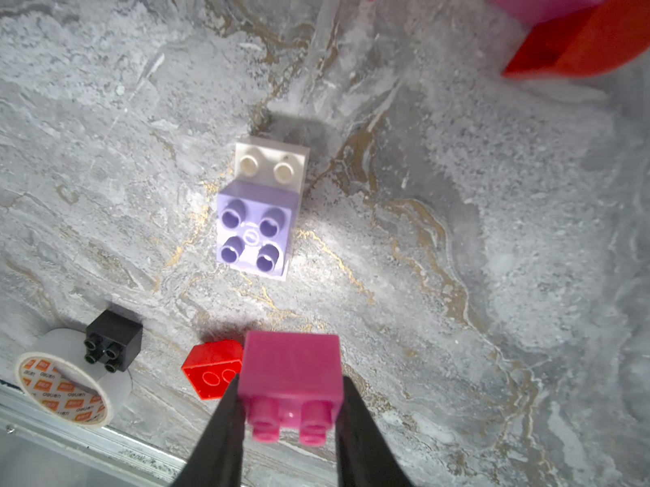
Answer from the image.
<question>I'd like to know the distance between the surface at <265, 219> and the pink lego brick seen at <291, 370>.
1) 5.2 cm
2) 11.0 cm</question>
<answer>1)</answer>
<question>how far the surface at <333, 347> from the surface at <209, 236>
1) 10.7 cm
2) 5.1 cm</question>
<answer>1)</answer>
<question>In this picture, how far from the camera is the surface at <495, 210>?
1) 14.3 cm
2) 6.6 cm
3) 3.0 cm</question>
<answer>1)</answer>
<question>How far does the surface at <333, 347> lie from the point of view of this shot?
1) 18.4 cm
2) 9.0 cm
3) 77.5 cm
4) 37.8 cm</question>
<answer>2)</answer>
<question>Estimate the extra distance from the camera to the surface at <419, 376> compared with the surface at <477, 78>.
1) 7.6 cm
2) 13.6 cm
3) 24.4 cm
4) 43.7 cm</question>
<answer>1)</answer>
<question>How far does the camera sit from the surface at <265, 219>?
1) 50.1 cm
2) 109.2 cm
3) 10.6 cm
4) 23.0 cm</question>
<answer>3)</answer>
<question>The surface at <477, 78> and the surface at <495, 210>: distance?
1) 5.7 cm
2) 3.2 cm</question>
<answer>1)</answer>
